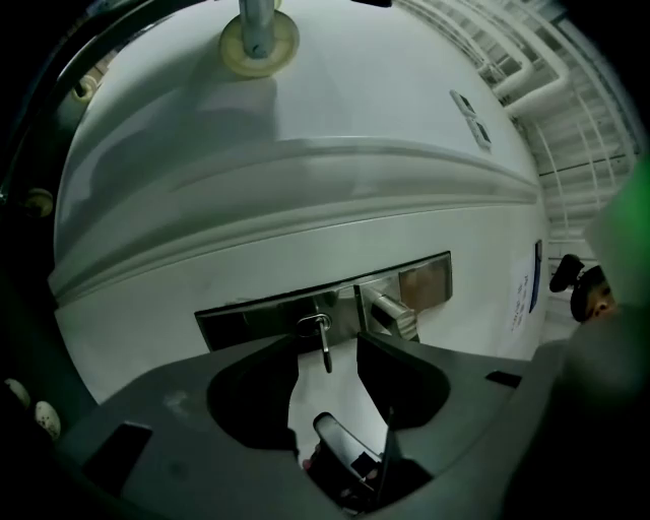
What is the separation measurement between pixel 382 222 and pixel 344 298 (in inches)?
3.55

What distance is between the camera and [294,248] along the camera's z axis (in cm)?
14.5

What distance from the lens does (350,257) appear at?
0.154 meters

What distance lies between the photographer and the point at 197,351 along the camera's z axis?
0.128 meters

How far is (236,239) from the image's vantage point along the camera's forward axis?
0.137 m

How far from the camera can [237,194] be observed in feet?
0.461

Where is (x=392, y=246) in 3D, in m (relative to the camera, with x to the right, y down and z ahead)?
(0.072, -0.013, 0.162)

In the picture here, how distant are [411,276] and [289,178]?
172mm

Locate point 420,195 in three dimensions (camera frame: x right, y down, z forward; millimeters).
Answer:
(126, -85, 180)

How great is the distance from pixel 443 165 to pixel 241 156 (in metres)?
0.290

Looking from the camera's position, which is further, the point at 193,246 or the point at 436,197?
the point at 436,197

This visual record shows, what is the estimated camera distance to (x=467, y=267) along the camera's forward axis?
19.5 cm

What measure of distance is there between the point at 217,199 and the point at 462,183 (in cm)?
36.1

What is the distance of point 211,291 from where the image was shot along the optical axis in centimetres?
13.1

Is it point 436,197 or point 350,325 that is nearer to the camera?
point 350,325

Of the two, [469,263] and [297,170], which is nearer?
[297,170]

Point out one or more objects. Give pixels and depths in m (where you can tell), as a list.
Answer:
- lever handle (391,310): 0.119 m
- small silver key (325,345)

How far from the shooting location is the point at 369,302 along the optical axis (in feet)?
0.477
